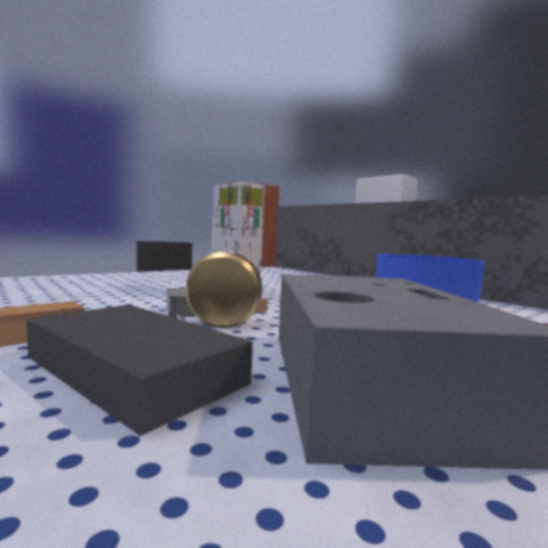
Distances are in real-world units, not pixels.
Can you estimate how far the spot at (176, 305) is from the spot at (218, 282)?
approximately 78 mm
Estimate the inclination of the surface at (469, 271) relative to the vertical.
approximately 1°
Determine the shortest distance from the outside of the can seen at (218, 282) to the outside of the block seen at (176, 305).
approximately 11 mm
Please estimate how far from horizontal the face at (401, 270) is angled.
approximately 89°
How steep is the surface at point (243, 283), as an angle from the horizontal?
approximately 90°
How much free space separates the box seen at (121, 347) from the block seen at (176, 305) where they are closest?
approximately 79 mm
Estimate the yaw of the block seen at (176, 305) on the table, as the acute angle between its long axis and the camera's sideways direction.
approximately 70°
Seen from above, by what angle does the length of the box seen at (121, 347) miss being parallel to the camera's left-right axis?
approximately 37°
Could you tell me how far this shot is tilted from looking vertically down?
approximately 83°
